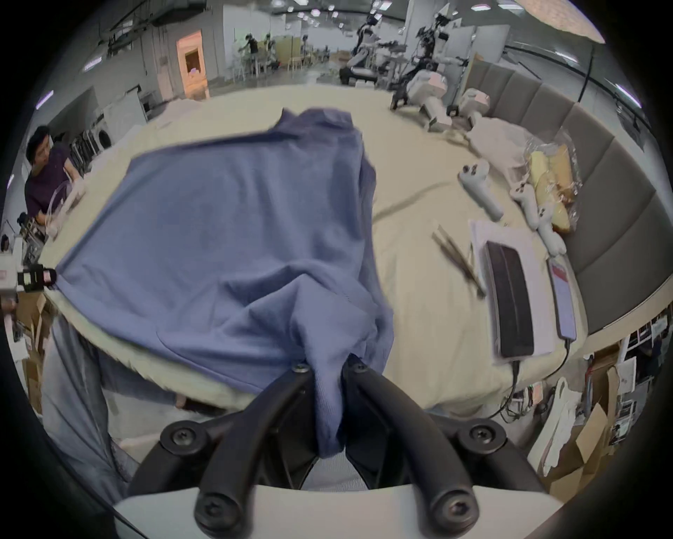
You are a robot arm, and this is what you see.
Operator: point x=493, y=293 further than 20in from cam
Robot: no
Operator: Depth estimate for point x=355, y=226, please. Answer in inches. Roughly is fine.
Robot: 9in
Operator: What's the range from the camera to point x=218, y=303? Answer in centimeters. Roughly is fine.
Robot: 18cm
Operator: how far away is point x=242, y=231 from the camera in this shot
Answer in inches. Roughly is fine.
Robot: 9in
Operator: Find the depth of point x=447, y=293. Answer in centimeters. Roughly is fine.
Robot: 21cm
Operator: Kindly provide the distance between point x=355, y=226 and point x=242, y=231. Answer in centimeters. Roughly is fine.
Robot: 14cm
